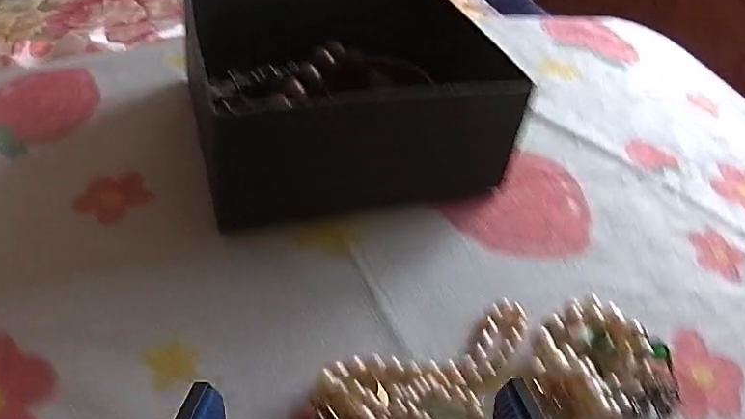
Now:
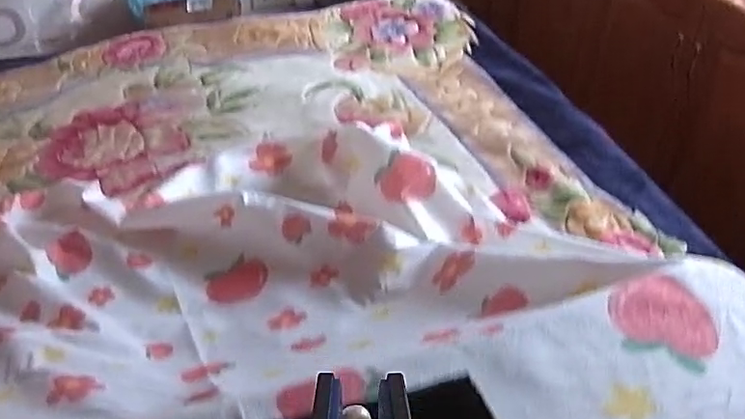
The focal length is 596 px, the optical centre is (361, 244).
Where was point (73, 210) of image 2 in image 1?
[80, 52]
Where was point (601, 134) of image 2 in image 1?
hidden
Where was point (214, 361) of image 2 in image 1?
hidden
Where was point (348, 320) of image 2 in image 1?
hidden
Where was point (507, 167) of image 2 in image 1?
hidden
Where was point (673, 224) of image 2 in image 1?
hidden
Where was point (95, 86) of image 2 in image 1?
out of view
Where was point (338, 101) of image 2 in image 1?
out of view
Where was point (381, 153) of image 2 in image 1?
hidden
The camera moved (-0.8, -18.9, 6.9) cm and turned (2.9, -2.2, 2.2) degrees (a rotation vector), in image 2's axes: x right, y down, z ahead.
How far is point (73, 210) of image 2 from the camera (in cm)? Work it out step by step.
Match in image 1: (80, 52)
Lens distortion: too large to triangulate
Depth by eye: about 75.5 cm
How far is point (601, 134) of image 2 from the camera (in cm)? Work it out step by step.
Match in image 1: hidden, so can't triangulate
Depth by eye: about 102.5 cm
